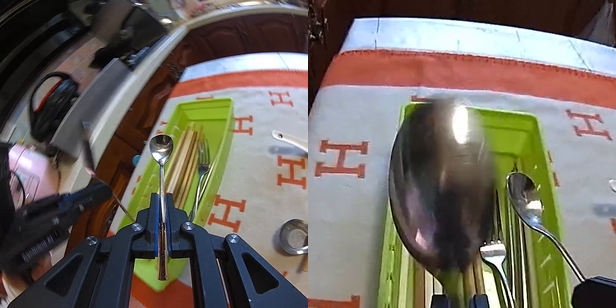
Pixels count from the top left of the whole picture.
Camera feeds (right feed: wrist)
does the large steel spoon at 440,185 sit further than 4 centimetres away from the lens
Yes.
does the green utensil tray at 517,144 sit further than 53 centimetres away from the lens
No.
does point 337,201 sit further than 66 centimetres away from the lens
No.
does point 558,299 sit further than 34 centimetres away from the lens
No.
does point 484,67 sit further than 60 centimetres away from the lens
No.
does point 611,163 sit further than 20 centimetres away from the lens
Yes.
